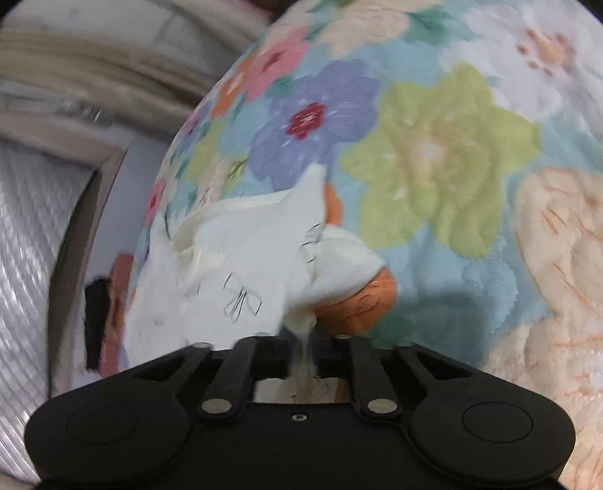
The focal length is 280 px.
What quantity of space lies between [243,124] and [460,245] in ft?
1.083

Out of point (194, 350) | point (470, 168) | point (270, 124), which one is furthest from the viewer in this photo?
point (270, 124)

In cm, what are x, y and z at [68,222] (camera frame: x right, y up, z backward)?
(-89.5, 15.4, -81.8)

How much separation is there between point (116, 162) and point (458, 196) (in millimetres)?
1431

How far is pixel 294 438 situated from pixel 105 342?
2.965ft

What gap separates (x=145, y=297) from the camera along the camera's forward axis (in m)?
0.492

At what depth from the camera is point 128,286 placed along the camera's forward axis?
791 millimetres

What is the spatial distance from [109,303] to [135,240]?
0.444 m

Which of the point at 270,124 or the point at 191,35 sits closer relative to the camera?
the point at 270,124

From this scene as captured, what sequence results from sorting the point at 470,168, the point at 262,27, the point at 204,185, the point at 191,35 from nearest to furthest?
the point at 470,168 → the point at 204,185 → the point at 262,27 → the point at 191,35

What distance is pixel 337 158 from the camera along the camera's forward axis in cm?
19.7

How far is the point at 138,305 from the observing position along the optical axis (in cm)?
52.8

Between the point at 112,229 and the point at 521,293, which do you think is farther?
the point at 112,229

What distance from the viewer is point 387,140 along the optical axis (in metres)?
0.167

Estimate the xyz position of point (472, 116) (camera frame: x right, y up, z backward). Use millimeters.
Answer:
(98, 82, -120)

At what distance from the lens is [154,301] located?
42.5 cm

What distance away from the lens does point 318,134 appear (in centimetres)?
22.1

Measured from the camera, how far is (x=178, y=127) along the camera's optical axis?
1.089 meters

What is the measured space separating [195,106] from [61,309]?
3.420 feet

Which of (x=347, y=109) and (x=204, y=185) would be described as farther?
(x=204, y=185)

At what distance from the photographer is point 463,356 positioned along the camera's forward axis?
0.338 ft

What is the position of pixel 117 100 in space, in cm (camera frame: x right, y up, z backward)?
(-77.4, 68.7, -87.0)

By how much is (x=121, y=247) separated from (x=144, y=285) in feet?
2.288
